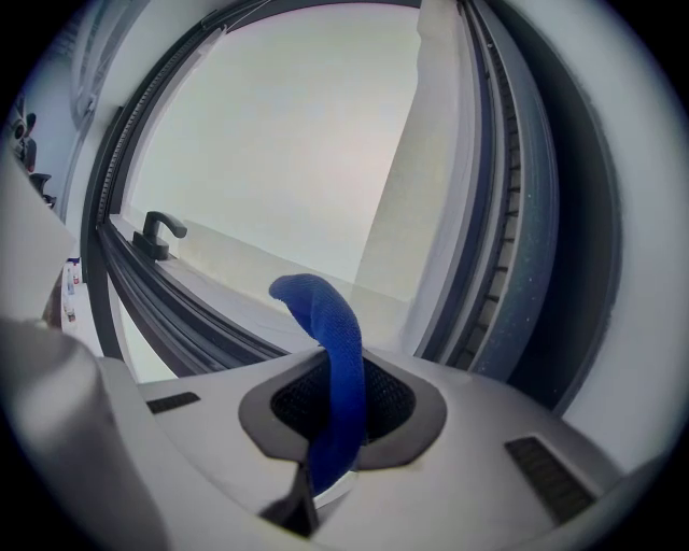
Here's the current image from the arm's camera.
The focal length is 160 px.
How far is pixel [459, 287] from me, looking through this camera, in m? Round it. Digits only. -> 0.09
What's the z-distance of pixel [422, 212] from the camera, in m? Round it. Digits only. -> 0.12
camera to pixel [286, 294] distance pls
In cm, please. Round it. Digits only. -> 11
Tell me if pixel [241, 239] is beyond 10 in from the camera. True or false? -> false
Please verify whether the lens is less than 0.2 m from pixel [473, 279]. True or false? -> true
